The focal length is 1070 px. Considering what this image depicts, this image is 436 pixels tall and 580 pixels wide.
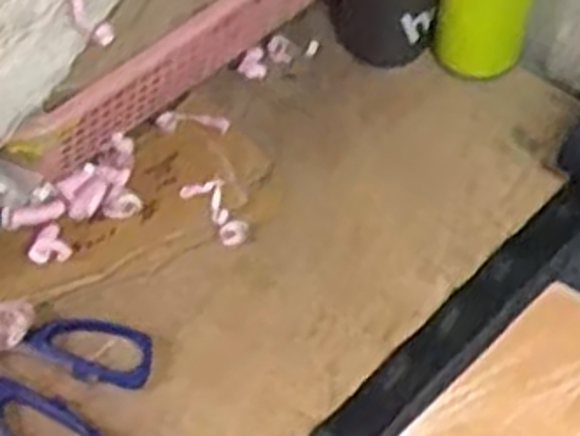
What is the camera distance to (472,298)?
68.8 centimetres

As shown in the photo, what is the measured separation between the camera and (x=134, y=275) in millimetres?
697

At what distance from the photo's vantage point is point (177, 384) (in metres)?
0.651

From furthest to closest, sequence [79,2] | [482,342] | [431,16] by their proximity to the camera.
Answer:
[431,16], [482,342], [79,2]

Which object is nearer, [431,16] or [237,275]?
[237,275]

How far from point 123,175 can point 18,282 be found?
0.104 metres

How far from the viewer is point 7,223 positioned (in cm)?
70.4

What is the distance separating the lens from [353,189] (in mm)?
740

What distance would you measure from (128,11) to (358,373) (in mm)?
257

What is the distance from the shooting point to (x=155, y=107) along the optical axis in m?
0.765

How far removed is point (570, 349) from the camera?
26.09 inches

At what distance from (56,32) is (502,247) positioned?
12.52 inches

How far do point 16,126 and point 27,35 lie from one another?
0.055m

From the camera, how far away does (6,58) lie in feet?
1.925

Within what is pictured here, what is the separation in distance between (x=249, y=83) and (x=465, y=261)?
0.215m

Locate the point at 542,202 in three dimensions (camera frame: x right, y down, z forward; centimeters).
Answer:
(16.9, -1.1, 73.2)

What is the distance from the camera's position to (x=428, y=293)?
0.691m

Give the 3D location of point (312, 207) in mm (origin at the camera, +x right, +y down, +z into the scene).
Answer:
(15, -8, 731)

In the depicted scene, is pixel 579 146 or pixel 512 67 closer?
pixel 579 146

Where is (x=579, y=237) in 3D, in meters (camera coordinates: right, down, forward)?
(0.186, 0.011, 0.708)

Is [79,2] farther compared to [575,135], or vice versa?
[575,135]

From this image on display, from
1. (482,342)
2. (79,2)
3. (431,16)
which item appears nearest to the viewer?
(79,2)

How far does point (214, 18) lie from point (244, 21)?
0.056m
